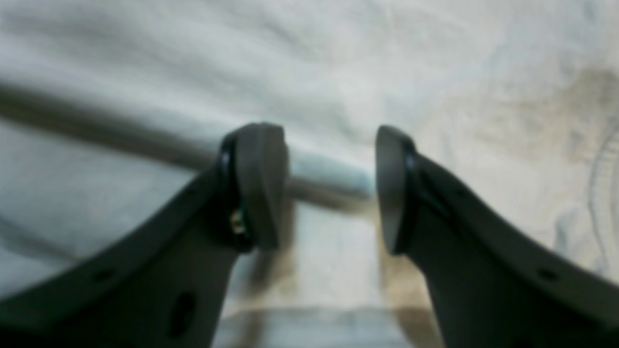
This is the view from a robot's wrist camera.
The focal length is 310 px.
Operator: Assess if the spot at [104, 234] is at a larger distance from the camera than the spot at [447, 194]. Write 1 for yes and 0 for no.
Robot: 1
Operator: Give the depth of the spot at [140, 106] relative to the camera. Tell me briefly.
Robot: Approximately 4.9 inches.
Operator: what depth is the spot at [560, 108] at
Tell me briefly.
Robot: Approximately 5.3 inches.
